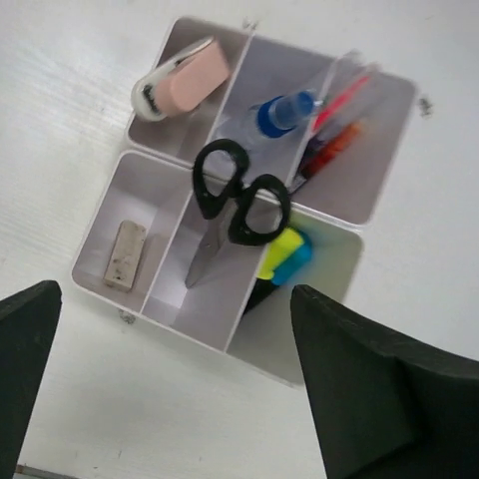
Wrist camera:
Q1. Is the horizontal gap from the beige eraser to the right edge bigger than half the image width?
A1. yes

Q2. Which vertical rule-of-thirds line is the beige eraser farther from: right or left?
A2. right

